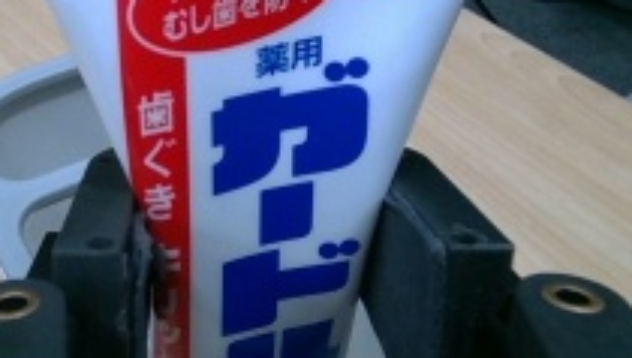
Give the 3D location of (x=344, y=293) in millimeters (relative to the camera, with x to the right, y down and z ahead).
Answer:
(4, 16, 94)

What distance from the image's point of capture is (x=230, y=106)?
0.072 meters

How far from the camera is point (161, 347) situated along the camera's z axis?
9.2cm

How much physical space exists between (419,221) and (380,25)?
0.082ft

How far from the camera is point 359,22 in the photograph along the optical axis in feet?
0.237

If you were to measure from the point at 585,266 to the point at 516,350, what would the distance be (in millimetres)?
238

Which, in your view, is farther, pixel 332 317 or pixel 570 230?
pixel 570 230

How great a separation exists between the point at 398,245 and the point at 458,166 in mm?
240

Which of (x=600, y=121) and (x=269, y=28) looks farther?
(x=600, y=121)

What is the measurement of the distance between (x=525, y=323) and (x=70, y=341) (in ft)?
0.153

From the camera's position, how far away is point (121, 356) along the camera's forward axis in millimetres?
75

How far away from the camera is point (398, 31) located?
0.245 ft

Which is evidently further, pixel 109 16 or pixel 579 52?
pixel 579 52

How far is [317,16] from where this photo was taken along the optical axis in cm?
7.0

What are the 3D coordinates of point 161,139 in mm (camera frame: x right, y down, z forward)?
(-18, -4, 73)

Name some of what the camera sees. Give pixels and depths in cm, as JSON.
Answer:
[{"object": "white toothpaste tube", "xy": [272, 130], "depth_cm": 7.6}, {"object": "grey holder", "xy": [16, 130], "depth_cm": 14.9}]

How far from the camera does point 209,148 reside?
2.93 inches

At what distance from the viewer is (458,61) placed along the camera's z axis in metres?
0.374
